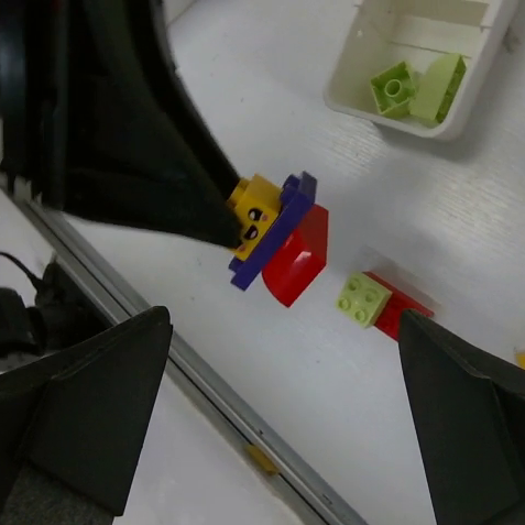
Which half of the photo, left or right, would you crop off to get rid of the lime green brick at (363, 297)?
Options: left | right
right
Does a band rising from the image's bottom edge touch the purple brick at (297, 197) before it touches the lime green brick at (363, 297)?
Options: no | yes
no
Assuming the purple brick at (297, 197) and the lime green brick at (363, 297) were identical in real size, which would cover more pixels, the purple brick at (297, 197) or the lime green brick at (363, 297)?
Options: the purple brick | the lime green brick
the purple brick
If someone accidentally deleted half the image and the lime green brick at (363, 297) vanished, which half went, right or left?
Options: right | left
right
